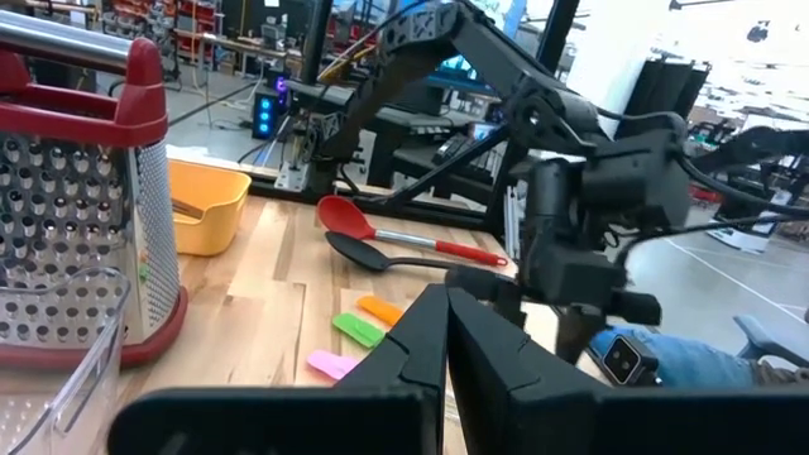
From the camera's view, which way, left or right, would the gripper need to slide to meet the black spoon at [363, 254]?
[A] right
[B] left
B
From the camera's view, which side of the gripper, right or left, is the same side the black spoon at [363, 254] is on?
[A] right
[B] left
B
